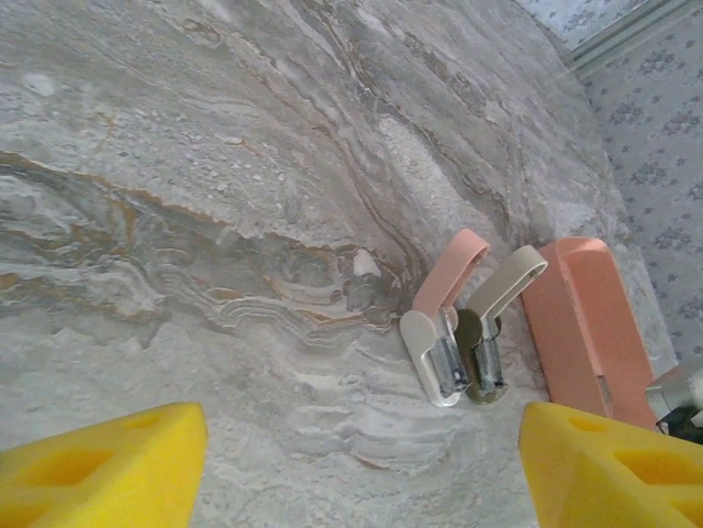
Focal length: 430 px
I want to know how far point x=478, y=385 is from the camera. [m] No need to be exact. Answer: 0.29
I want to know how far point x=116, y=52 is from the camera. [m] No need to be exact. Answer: 0.20
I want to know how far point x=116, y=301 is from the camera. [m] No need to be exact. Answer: 0.17
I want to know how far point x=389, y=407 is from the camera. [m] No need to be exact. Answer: 0.25
